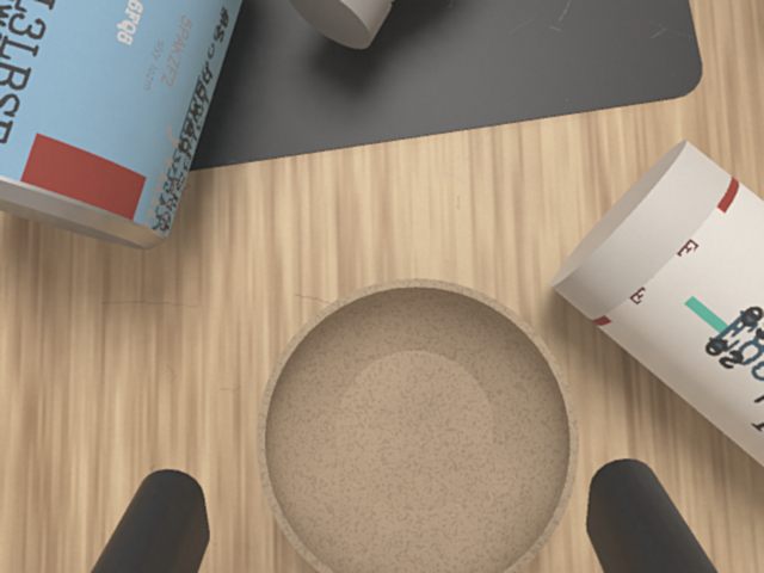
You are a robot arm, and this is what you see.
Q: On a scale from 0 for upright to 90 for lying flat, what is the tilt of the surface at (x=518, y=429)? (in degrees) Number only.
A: 54
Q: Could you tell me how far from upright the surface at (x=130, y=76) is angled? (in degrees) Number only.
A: 41
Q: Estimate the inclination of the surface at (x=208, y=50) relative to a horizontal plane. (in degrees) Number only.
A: 84
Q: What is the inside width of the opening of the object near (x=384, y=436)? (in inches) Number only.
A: 3
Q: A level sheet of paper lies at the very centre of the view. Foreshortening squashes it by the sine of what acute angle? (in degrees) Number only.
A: 84
